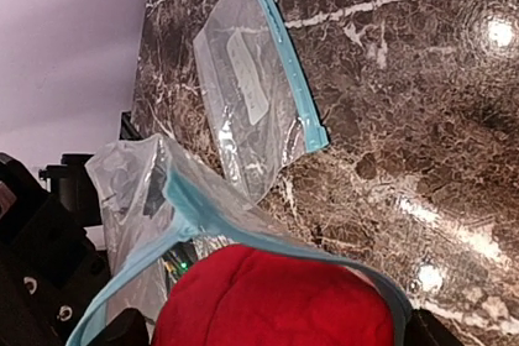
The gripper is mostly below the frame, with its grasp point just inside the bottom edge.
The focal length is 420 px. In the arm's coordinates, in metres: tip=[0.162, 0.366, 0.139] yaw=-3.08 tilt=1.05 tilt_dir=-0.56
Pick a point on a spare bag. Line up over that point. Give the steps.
Spare bag: at (250, 88)
Where the gripper would land: (276, 334)
Error right in the picture ≈ -0.217 m
Error up in the picture ≈ 0.098 m
Picture right, in the arm's axes = (cos(yaw), sin(yaw)) = (cos(-3.08), sin(-3.08)) = (-0.998, -0.062)
Picture up, in the arm's axes = (-sin(yaw), cos(yaw)) = (0.062, -0.998)
Move = error right × picture right + error up × picture up = -0.217 × (-0.998, -0.062) + 0.098 × (0.062, -0.998) = (0.223, -0.084) m
Target = tip + move = (0.162, 0.366) + (0.223, -0.084) = (0.385, 0.282) m
Distance to move = √(0.223² + (-0.084)²) = 0.238 m
Lined up to begin with (within 0.02 m)? 0.238 ≥ 0.02, so no
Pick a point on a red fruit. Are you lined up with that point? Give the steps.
Red fruit: at (262, 318)
Where the gripper would land: (276, 334)
Error right in the picture ≈ 0.011 m (as if seen from straight overhead; perspective puts the point's pixel left of the landing spot)
Error up in the picture ≈ 0.010 m
Picture right, in the arm's axes = (cos(yaw), sin(yaw)) = (cos(-3.08), sin(-3.08)) = (-0.998, -0.062)
Picture up, in the arm's axes = (-sin(yaw), cos(yaw)) = (0.062, -0.998)
Move = error right × picture right + error up × picture up = 0.011 × (-0.998, -0.062) + 0.010 × (0.062, -0.998) = (-0.010, -0.011) m
Target = tip + move = (0.162, 0.366) + (-0.010, -0.011) = (0.152, 0.355) m
Distance to move = √((-0.010)² + (-0.011)²) = 0.015 m
Lined up (within 0.02 m)? 0.015 < 0.02, so yes
